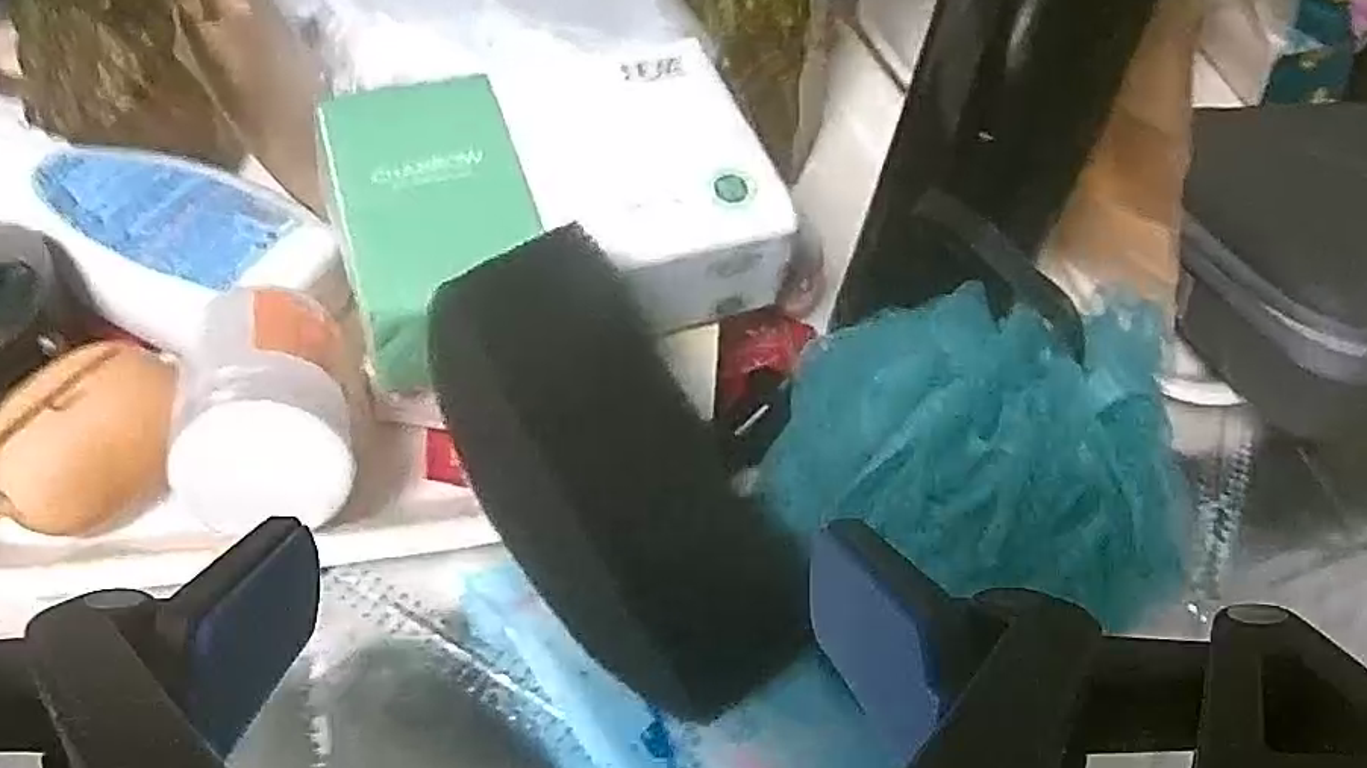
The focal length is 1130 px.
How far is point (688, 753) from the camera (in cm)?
28.1
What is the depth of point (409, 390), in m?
0.332
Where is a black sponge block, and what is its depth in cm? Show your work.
Position in the image: (588, 459)
Edges: (471, 269), (744, 694)
Span in pixels = sqrt((744 - 471)^2 + (694 - 269)^2) = 505 px
Actual span: about 12.6 cm
Depth = focal length * actual span / span in pixels = 1130 * 12.6 / 505 = 28.2 cm
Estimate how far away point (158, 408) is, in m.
0.317
